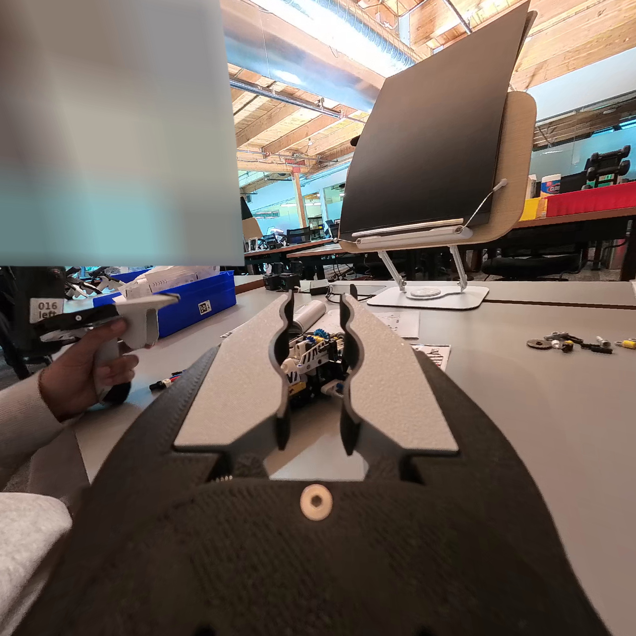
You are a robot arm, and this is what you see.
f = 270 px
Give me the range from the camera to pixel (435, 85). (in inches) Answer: Its depth is about 20in.
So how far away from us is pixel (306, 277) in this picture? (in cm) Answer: The depth is 304cm.
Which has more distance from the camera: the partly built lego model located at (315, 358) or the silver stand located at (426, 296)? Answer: The silver stand is further away.
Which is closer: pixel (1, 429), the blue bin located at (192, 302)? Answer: It looks like pixel (1, 429) is nearer.
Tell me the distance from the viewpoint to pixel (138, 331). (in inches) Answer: Depth: 13in.
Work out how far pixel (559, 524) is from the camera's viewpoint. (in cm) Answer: That's 14cm.
